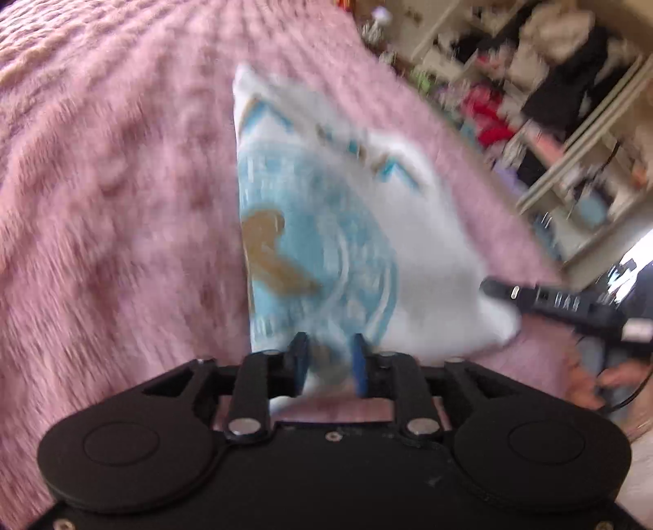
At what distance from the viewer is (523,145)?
5.230 ft

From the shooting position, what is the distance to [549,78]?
51.08 inches

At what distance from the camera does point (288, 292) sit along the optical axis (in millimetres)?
161

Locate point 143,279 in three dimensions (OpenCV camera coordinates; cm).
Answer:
(-10.5, 0.8, 14.5)

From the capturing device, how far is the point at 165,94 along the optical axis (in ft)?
0.774

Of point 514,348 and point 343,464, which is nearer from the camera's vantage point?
point 343,464

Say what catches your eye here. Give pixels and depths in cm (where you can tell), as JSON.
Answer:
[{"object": "pink fluffy bedspread", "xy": [102, 204], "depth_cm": 15.3}, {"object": "folded white T-shirt", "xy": [347, 228]}]

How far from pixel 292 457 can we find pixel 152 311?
4.91 inches

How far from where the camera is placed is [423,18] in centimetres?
181.6

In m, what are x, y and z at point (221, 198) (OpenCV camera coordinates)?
(-0.080, -0.047, 0.204)

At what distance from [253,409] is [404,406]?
0.036m

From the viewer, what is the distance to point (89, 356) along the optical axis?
10.9cm

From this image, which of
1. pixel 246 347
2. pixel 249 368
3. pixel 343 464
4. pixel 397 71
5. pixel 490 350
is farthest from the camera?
pixel 397 71

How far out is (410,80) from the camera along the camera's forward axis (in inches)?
48.38

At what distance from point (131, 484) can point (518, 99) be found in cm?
234.4

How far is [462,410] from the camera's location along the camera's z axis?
0.228 ft

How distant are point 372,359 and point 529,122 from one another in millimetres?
2131
